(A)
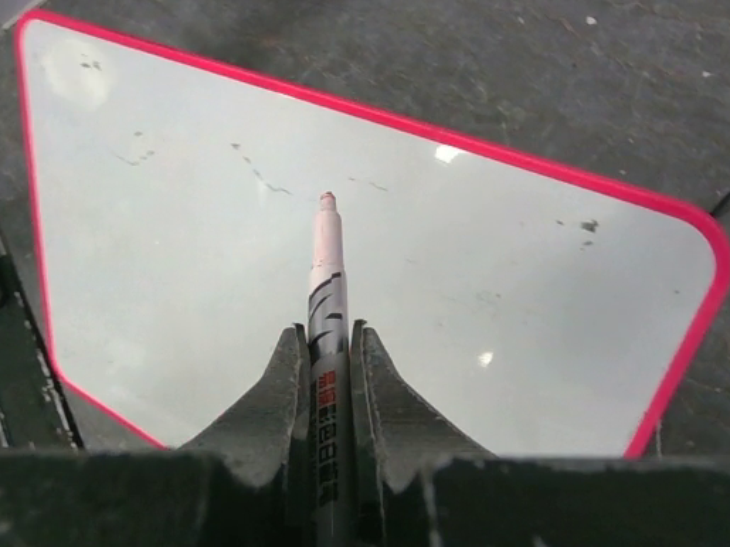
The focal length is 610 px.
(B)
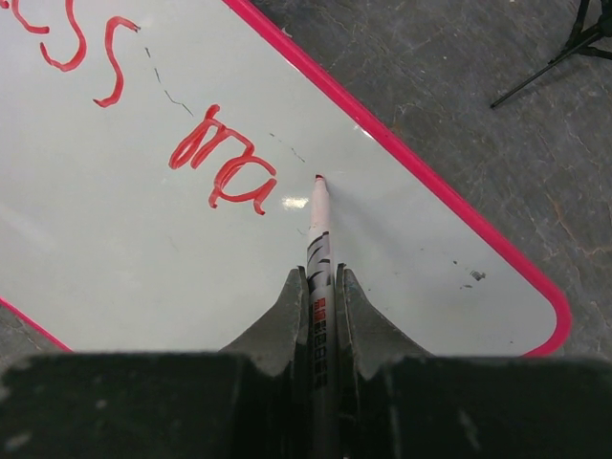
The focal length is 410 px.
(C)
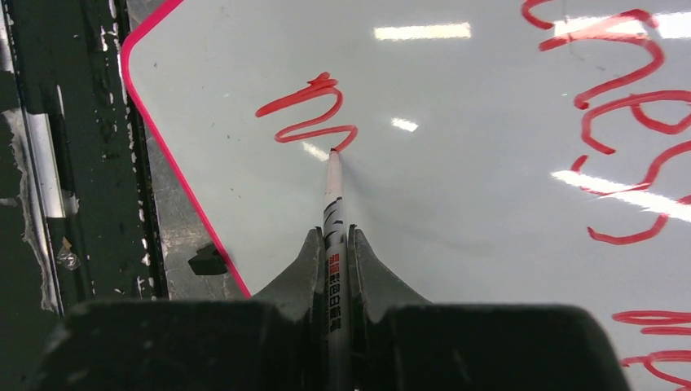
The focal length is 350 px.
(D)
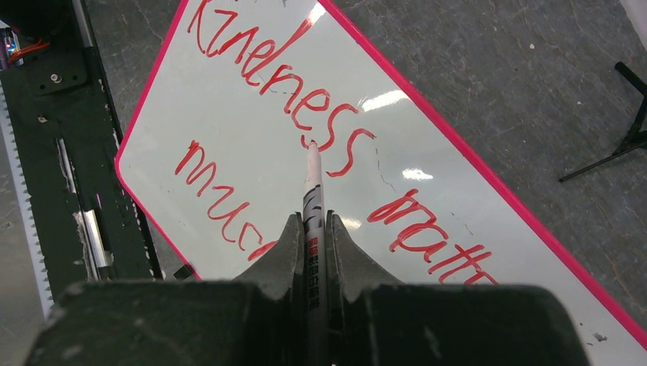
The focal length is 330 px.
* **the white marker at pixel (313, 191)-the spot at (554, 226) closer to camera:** The white marker at pixel (313, 191).
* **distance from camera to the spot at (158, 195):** 0.349 meters.
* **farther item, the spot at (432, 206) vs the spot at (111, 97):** The spot at (111, 97).
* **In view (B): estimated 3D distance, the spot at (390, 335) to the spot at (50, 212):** 0.245 meters.
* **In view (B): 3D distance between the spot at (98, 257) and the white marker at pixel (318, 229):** 0.171 meters.
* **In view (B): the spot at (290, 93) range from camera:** 0.172 meters.
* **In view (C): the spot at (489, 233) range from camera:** 0.167 meters.
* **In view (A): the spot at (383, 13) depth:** 0.559 meters.
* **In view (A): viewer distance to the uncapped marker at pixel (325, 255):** 0.162 meters.
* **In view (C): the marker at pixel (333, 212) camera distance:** 0.153 meters.
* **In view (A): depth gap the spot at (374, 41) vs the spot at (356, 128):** 0.269 meters.
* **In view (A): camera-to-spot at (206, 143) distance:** 0.332 meters.
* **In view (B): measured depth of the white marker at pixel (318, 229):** 0.156 meters.
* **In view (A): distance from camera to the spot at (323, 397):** 0.096 meters.
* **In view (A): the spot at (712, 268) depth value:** 0.230 meters.
